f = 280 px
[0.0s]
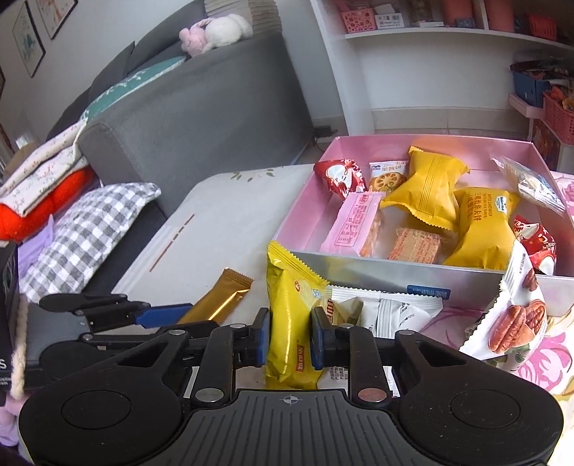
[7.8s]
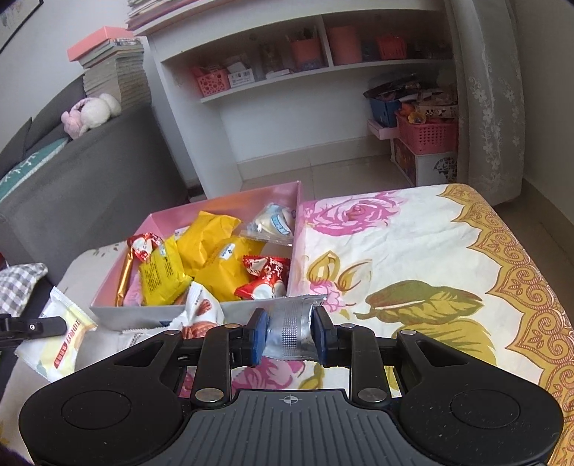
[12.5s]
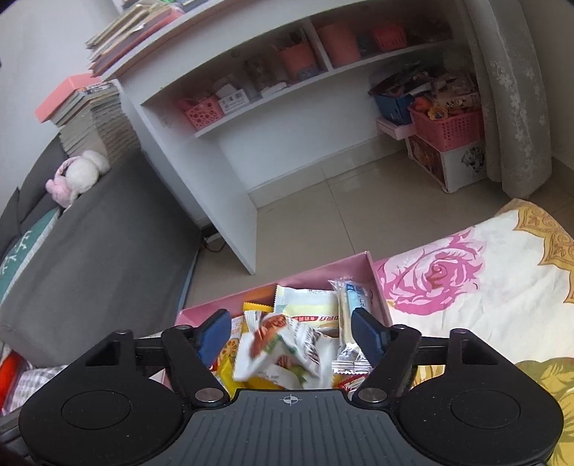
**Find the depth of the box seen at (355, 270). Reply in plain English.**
It's roughly 29.1 cm from the lens.

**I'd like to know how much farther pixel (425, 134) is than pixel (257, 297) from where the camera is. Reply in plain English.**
46.0 cm farther.

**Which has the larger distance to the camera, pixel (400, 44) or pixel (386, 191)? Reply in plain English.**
I think pixel (386, 191).

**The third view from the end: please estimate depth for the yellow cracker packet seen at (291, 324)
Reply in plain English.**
Its depth is about 12.0 cm.

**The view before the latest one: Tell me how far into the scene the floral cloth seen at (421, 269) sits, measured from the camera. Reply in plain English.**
Close to 25.6 cm.

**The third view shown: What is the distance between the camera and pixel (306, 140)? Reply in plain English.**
Approximately 107.8 cm.

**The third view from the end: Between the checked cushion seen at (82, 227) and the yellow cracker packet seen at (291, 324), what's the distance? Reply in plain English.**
Around 42.5 cm, point to point.

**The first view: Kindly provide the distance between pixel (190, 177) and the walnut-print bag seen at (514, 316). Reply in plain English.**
I get 60.5 cm.

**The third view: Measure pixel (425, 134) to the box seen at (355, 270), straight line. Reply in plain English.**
Best guess: 71.0 cm.

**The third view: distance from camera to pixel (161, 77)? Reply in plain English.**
Pixel (161, 77) sits about 53.0 cm away.

